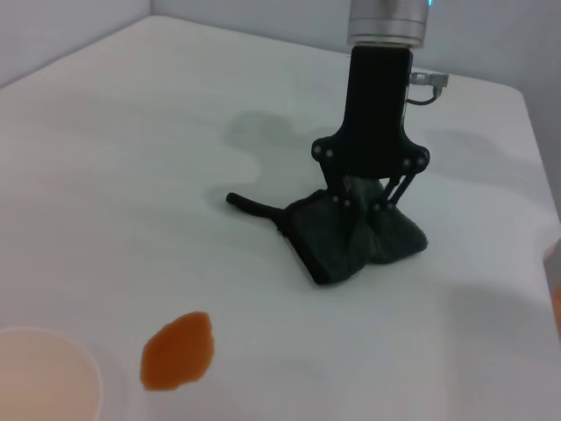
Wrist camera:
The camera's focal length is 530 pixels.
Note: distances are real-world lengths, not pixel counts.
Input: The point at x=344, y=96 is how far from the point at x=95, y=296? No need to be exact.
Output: approx 0.46 meters
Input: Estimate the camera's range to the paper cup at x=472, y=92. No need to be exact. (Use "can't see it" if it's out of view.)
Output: can't see it
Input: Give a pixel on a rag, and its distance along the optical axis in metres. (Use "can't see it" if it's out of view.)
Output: x=337, y=250, 0.41 meters
